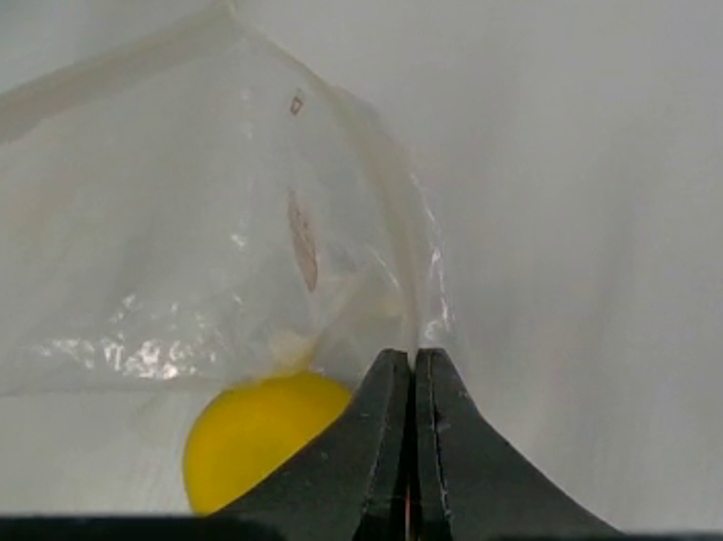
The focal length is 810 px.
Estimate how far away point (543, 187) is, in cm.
34.4
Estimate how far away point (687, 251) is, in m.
0.33
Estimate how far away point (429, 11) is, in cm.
37.7
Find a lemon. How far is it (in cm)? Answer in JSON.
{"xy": [263, 423], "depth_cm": 32.2}
